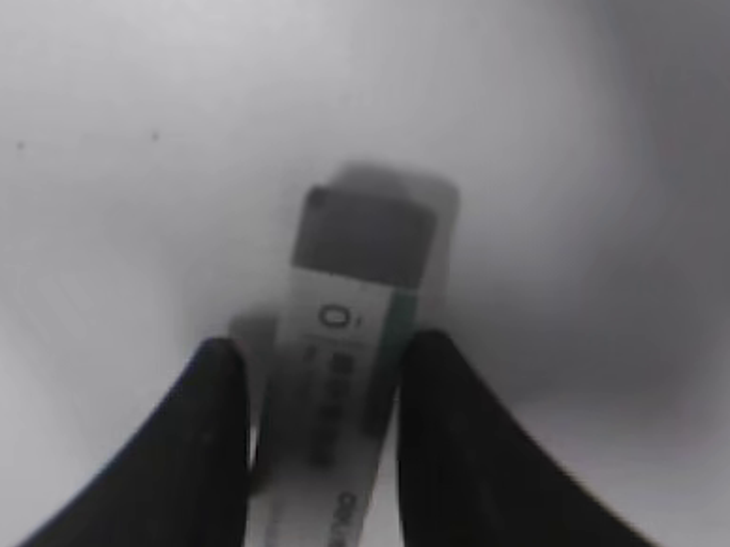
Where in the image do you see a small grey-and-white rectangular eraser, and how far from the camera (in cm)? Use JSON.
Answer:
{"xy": [341, 390], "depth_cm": 11.1}

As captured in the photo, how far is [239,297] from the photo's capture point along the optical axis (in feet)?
0.394

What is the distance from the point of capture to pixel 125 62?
0.106 m

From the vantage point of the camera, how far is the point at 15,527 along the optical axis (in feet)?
0.459

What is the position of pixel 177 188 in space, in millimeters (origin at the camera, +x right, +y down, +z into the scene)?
(-23, -10, 113)

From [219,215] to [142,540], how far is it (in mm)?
48

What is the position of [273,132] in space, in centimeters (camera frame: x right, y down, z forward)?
(-1.1, -1.7, 10.9)

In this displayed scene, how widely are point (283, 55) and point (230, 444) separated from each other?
44 mm

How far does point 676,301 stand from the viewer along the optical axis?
117 millimetres

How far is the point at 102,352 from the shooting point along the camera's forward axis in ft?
0.410

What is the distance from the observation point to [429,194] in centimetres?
11.2

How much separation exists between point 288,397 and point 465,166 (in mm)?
35

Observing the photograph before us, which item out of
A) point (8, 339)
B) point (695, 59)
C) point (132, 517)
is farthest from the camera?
point (8, 339)

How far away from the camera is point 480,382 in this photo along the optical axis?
0.344 ft

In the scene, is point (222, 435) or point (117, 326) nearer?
point (222, 435)

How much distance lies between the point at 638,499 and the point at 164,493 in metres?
0.075

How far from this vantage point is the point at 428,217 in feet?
0.362

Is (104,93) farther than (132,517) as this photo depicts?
Yes
